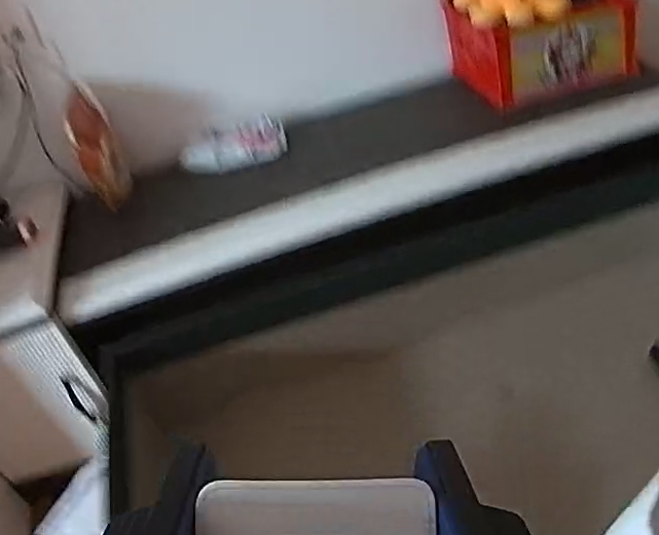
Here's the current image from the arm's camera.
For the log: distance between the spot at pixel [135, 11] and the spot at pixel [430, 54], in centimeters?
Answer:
58.1
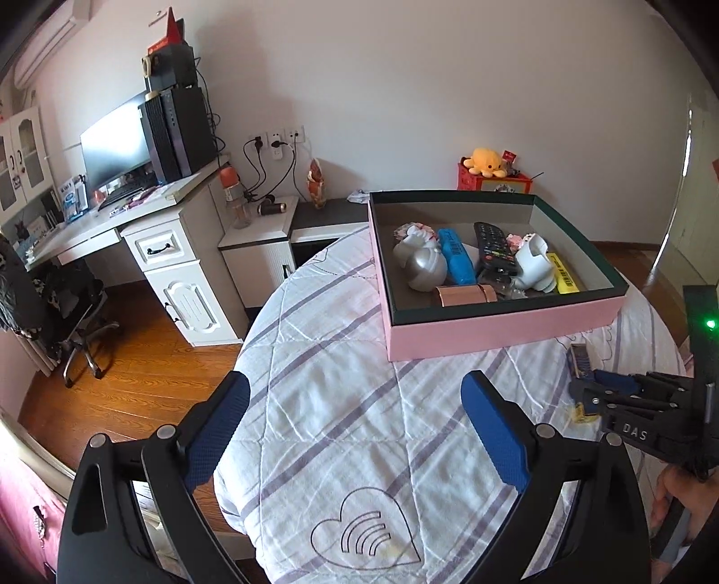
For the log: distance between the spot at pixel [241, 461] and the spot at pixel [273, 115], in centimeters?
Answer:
129.6
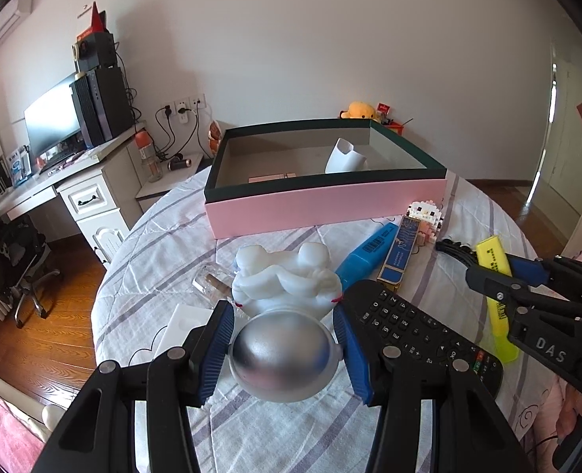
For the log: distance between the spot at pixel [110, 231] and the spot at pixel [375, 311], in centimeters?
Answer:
115.5
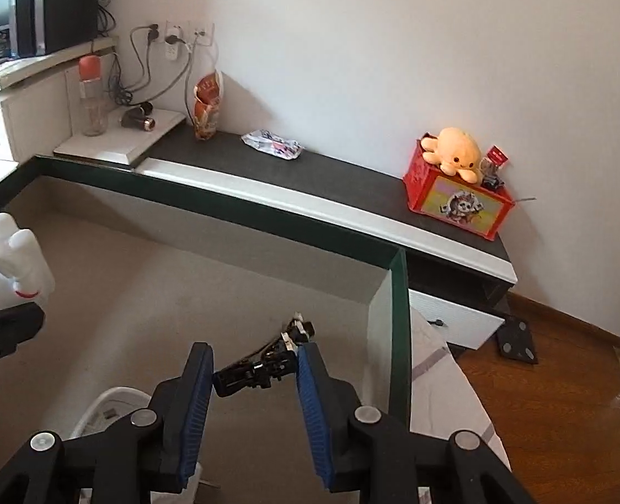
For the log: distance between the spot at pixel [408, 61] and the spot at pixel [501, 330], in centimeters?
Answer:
113.2
